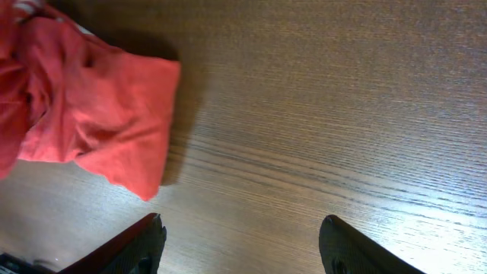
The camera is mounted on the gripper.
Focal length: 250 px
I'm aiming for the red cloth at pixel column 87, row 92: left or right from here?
left
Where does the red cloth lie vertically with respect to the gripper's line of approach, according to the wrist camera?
up 0.016 meters
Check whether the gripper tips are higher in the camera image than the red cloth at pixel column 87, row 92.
no
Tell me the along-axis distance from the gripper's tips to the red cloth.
0.144 meters
